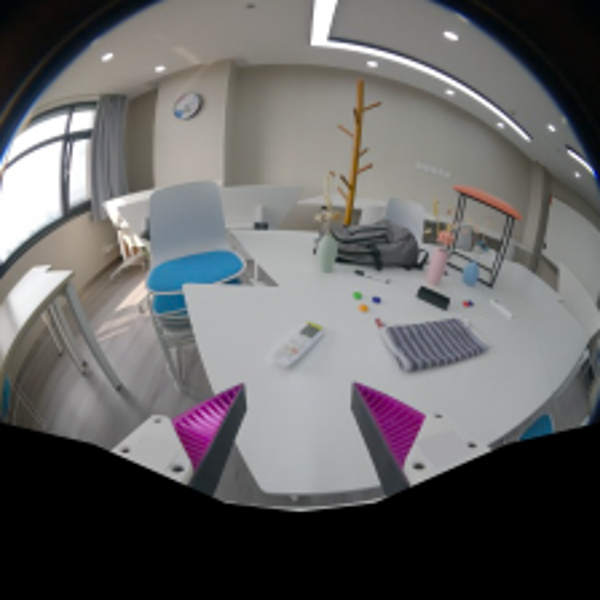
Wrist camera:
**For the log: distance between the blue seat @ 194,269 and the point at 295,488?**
roughly 37.8 inches

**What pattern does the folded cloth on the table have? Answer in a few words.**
Grey stripes

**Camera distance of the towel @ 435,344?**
roughly 22.2 inches

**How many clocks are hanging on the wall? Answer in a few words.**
Just one clock

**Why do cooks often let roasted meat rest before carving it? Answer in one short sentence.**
Resting helps the meat keep more of its juices when it is cut.

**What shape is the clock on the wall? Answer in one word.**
Round

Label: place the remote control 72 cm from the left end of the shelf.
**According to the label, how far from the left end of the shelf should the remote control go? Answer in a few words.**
72 cm

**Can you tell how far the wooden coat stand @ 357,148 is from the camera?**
roughly 47.5 inches

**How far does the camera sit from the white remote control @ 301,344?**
roughly 20.8 inches

